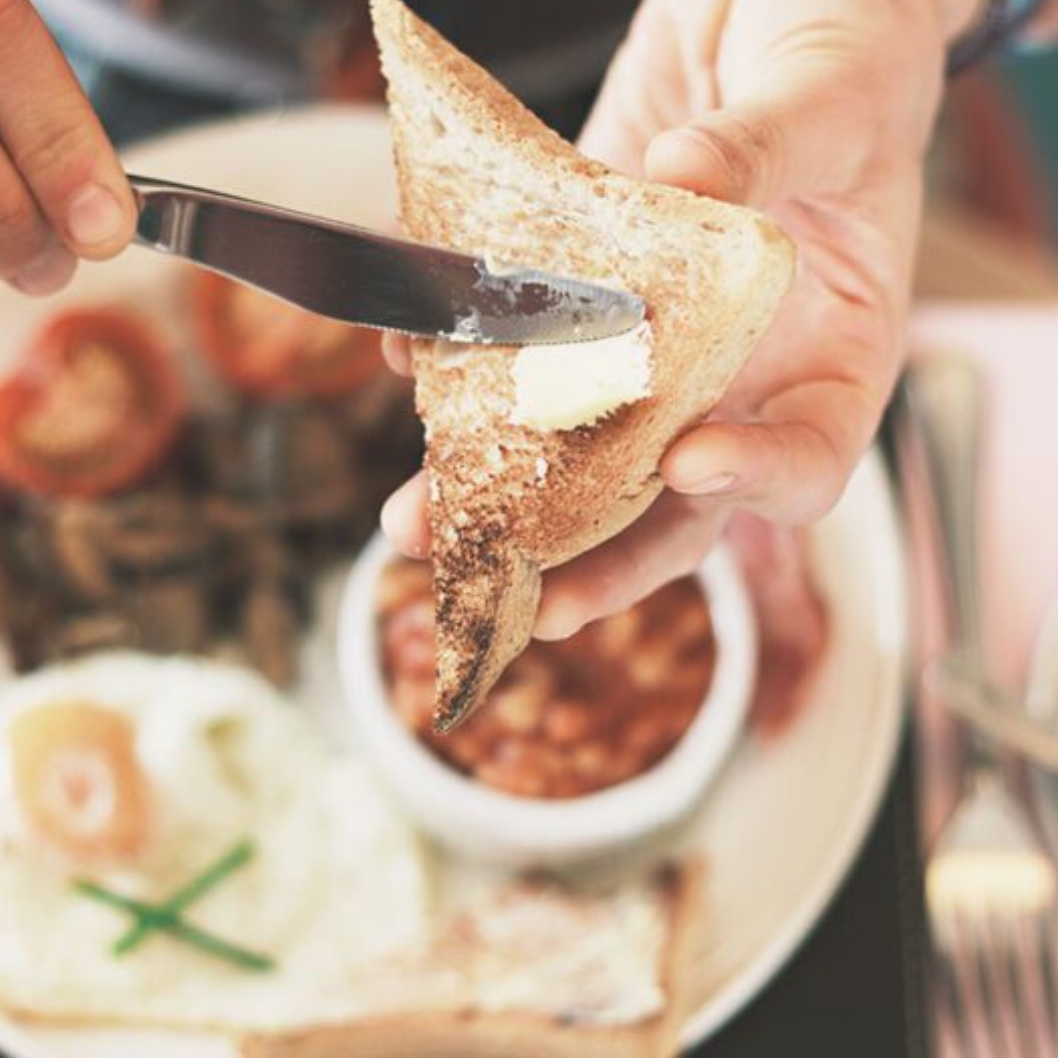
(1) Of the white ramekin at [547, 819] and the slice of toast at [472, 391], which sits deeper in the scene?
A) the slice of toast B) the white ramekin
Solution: B) the white ramekin
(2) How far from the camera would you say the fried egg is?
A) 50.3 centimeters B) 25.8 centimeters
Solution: A) 50.3 centimeters
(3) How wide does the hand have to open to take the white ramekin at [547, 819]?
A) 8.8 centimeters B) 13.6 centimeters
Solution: A) 8.8 centimeters
